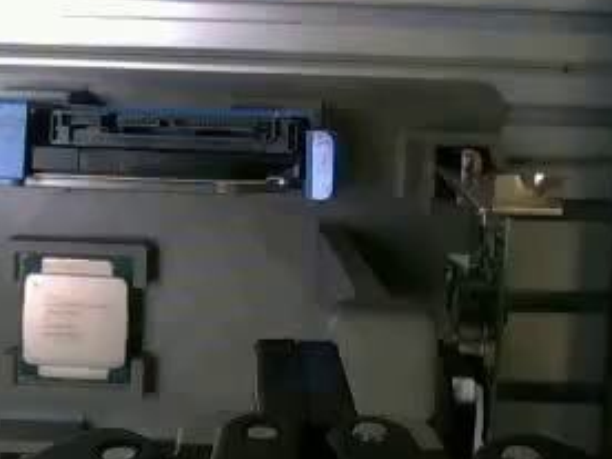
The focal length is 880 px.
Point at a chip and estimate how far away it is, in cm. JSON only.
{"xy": [78, 315], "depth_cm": 35.2}
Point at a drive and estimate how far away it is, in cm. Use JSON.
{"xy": [109, 145], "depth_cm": 21.3}
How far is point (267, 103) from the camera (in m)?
0.36
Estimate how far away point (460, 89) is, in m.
0.36
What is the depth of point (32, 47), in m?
0.37
